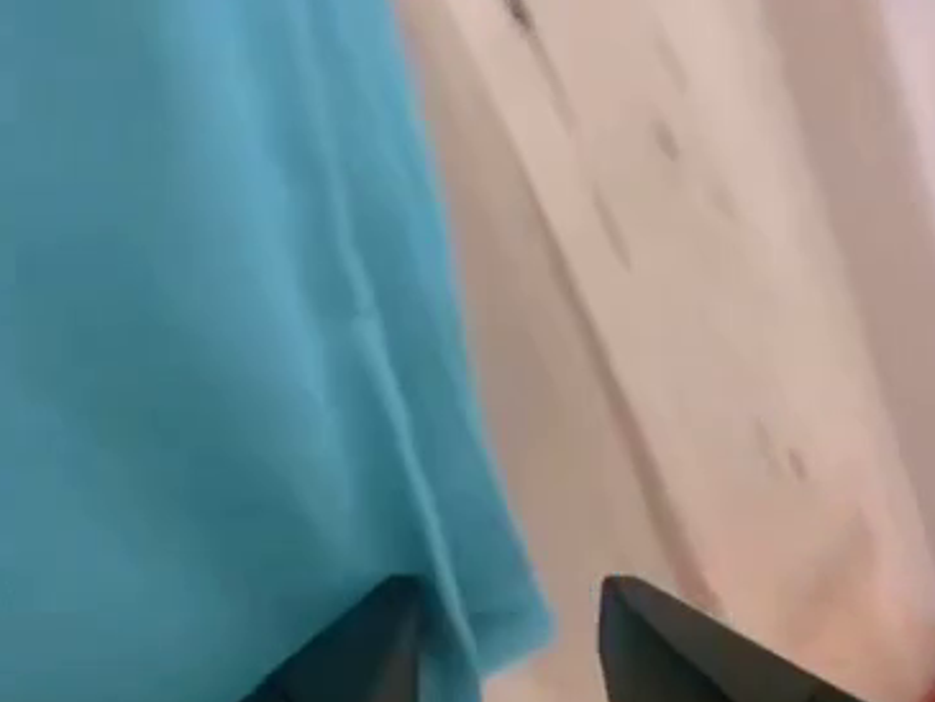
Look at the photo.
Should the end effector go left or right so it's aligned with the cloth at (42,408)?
Left for the cloth at (42,408).
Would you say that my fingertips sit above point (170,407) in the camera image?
No.
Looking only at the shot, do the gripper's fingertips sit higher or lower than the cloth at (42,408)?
In the shot, the gripper's fingertips appear lower than the cloth at (42,408).
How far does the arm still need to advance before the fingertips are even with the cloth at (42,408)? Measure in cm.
0.5 centimeters.
